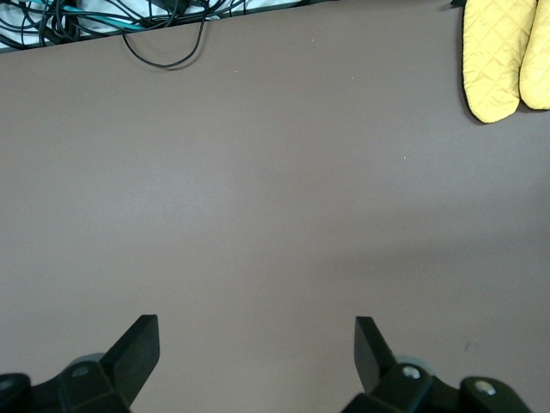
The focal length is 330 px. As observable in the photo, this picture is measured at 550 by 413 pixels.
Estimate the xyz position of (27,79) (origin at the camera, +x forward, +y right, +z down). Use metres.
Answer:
(0.639, -0.483, -0.253)

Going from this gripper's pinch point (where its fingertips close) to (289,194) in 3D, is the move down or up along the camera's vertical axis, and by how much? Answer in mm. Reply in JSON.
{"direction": "up", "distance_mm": 93}

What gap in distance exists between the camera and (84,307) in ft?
2.12

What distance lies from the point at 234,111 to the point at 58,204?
1.266ft

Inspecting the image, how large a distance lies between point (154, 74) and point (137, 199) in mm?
241

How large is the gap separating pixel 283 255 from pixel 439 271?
0.981 ft

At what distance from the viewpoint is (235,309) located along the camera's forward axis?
63.9 centimetres

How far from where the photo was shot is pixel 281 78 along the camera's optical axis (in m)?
0.63

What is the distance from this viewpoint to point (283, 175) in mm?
632

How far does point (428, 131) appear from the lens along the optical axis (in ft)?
2.05

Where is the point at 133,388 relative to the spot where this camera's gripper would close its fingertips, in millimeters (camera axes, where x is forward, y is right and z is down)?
(-39, -44, 6)

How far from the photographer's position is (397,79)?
626 mm

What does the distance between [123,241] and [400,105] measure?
0.59m

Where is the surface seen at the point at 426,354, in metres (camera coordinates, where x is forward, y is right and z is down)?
(0.633, 0.285, 0.277)

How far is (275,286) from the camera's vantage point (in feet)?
2.09

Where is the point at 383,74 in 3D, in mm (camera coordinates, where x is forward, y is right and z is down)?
(626, 200, -256)

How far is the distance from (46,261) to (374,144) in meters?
0.67

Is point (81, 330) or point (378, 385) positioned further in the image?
point (81, 330)

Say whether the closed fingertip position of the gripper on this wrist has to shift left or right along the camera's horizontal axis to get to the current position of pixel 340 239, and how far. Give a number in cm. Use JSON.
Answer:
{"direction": "right", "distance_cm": 13.0}

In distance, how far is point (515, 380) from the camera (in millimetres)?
630

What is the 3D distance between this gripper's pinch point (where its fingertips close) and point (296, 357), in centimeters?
52.6

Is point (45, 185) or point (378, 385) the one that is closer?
point (378, 385)

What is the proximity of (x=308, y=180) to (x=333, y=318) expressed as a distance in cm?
26.9

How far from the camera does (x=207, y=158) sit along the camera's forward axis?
635 mm

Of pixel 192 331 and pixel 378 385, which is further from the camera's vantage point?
pixel 192 331
